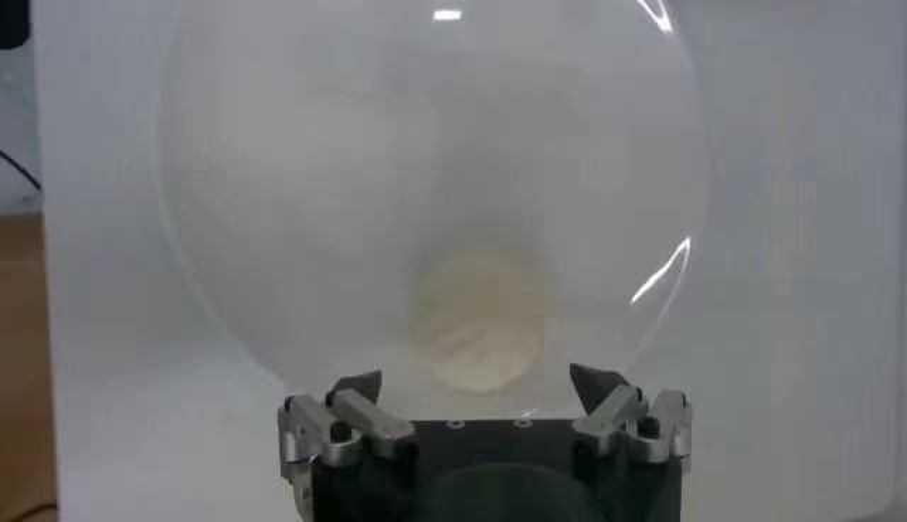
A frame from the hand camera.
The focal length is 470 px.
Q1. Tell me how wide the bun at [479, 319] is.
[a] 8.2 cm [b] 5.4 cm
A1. a

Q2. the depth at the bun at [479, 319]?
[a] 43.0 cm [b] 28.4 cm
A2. b

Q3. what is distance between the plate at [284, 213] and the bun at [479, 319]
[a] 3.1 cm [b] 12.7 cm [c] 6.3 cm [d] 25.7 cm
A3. b

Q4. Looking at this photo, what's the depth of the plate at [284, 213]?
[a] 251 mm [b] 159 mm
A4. a

